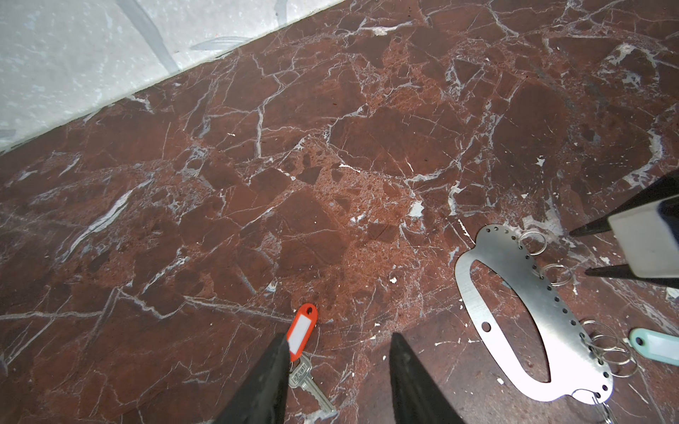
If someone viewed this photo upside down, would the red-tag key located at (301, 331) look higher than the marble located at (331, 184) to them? yes
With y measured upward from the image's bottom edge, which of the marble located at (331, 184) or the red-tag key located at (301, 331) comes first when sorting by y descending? the marble
